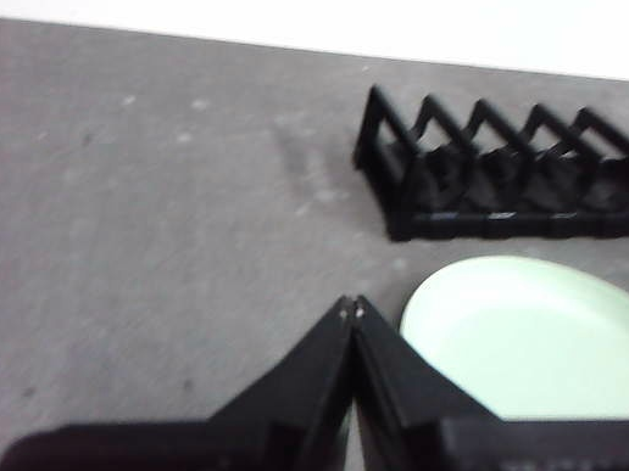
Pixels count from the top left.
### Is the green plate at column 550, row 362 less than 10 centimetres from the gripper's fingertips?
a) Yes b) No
b) No

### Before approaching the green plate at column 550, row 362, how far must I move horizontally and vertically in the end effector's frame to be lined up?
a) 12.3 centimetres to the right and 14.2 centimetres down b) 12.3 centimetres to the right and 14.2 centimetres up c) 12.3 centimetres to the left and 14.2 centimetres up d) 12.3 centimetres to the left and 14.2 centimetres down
a) 12.3 centimetres to the right and 14.2 centimetres down

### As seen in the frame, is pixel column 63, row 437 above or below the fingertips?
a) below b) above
a) below

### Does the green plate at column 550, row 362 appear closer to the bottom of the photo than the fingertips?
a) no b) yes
b) yes

